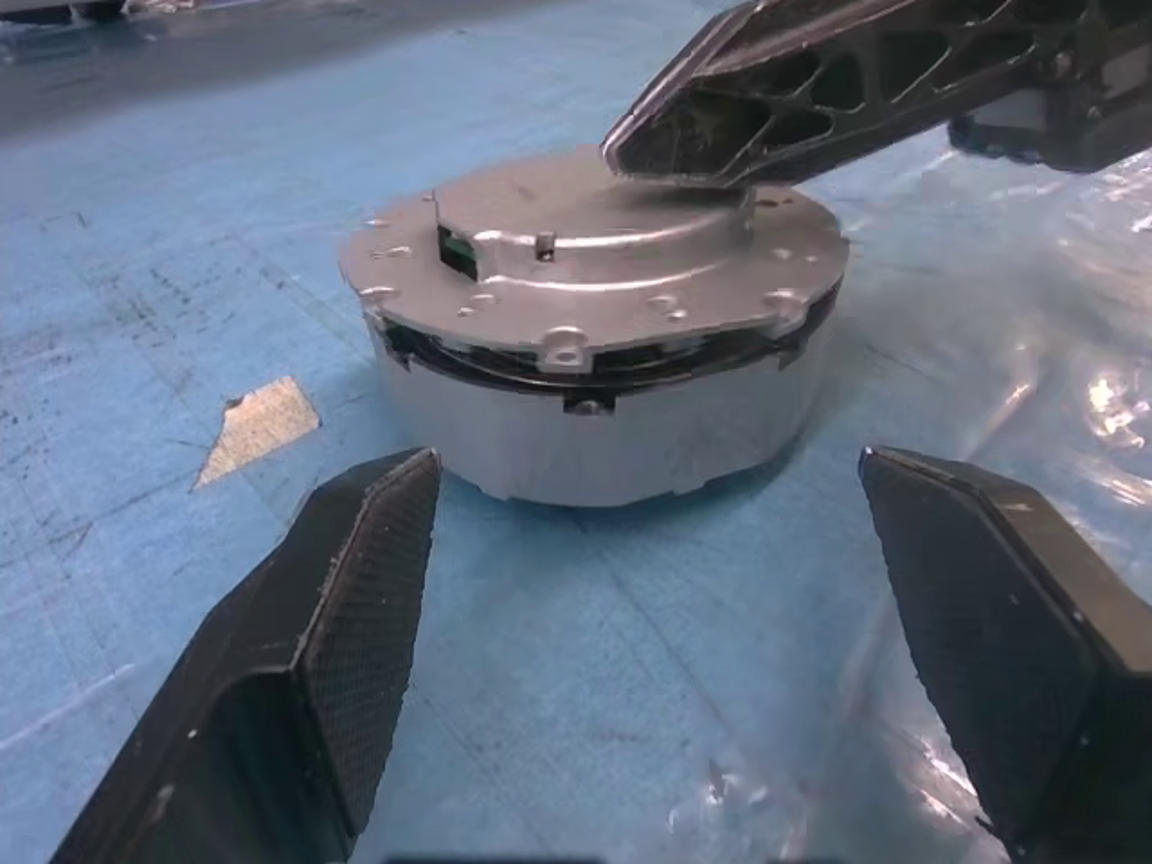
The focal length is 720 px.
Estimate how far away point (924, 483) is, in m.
0.086
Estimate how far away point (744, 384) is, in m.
0.114
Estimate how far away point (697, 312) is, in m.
0.109
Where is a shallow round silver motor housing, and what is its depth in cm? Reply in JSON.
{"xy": [598, 341], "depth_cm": 10.3}
